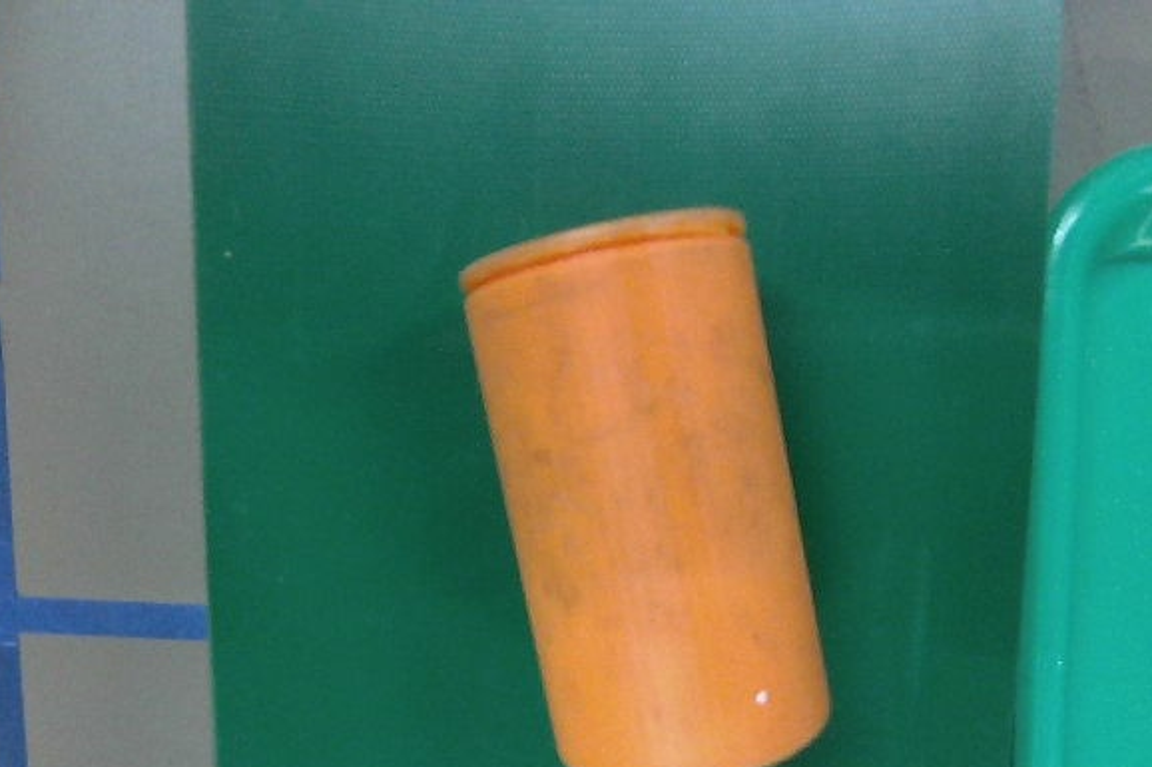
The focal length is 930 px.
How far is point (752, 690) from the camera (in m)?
0.14
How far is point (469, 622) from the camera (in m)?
0.18
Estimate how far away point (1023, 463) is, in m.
0.17
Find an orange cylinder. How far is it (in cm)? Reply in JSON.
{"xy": [646, 499], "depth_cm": 13.3}
